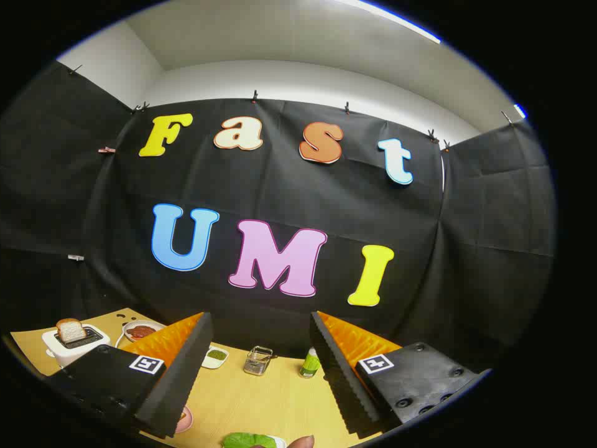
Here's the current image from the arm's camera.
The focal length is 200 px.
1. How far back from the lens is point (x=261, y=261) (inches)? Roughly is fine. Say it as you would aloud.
twenty-nine inches
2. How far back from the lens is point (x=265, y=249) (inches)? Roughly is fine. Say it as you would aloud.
thirty inches
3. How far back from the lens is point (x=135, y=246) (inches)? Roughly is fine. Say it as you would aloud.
twenty-nine inches
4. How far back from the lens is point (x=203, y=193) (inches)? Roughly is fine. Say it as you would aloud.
thirty inches
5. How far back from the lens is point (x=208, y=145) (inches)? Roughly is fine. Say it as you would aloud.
thirty-one inches
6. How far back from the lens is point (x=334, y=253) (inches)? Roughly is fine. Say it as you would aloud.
thirty inches
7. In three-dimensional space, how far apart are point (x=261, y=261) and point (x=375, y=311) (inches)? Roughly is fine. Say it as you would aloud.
twenty-two inches
